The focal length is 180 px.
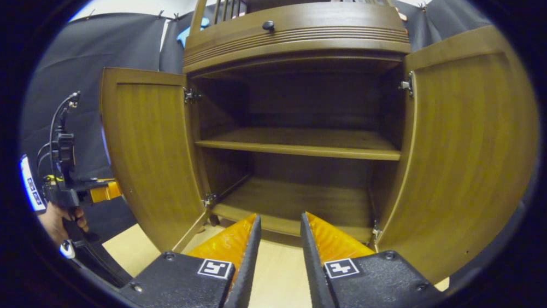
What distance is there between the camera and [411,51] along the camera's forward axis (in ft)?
0.62

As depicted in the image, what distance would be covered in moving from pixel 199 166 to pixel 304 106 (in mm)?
434

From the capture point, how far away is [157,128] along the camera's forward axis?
0.34m

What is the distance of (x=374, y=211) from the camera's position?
0.46 metres

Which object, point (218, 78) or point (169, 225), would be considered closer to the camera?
point (169, 225)

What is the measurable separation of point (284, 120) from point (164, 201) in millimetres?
519

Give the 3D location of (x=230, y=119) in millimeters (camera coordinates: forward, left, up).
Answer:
(626, 159, 144)

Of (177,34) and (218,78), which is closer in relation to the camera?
(218,78)

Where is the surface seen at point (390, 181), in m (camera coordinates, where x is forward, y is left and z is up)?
(0.347, -0.278, -0.077)

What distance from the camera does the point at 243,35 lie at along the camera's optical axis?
0.30 m

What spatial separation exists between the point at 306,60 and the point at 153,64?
37.28 inches

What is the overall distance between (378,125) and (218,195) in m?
0.64

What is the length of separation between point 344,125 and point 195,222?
636 mm

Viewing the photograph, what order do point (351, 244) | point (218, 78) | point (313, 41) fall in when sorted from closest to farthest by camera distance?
1. point (351, 244)
2. point (313, 41)
3. point (218, 78)

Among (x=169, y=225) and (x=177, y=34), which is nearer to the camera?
(x=169, y=225)

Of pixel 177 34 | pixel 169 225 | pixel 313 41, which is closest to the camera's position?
pixel 313 41

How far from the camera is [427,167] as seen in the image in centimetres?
19.4

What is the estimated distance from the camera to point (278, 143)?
1.367ft

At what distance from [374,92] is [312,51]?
14.23 inches

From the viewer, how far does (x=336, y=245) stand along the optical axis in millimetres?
92

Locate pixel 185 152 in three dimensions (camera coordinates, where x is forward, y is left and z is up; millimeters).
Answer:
(441, 242, 1)

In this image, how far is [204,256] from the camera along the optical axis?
83 mm

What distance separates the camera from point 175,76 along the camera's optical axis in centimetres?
35.4
